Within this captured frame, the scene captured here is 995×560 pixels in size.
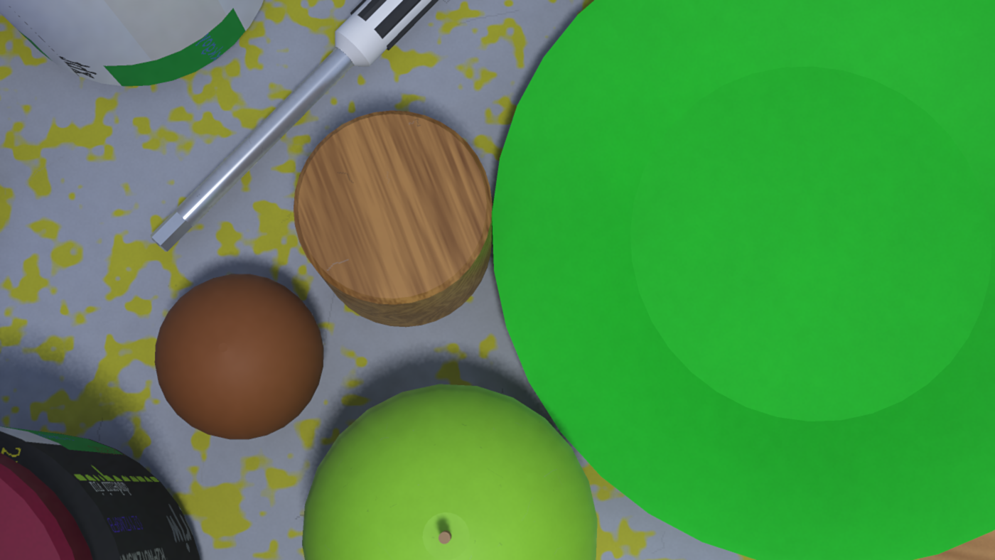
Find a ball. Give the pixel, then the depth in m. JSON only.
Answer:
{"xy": [239, 357], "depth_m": 0.310}

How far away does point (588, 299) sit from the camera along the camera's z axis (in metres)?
0.34

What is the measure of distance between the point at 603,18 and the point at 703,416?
0.367 feet

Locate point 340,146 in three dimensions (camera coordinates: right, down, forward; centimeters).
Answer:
(-3.8, -3.3, 31.4)

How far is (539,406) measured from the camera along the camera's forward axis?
1.150ft

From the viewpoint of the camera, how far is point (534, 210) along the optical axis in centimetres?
34.4

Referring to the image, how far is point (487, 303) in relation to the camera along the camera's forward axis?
0.35 meters

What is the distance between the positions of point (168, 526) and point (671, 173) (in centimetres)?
16.4

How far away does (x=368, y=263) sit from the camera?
30.9cm

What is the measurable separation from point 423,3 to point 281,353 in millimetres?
110

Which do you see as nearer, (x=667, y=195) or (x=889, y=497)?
(x=889, y=497)

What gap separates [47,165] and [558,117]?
144 millimetres

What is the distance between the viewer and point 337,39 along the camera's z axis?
0.36 m

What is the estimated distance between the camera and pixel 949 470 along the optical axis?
33.6 centimetres

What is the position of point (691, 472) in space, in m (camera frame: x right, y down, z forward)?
(0.051, 0.050, 0.335)

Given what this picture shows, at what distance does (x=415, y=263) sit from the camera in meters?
0.31

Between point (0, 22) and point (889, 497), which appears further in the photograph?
point (0, 22)

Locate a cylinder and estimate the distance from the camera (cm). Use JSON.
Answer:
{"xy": [396, 217], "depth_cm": 31.1}

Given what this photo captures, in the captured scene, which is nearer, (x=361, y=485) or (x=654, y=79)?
(x=361, y=485)
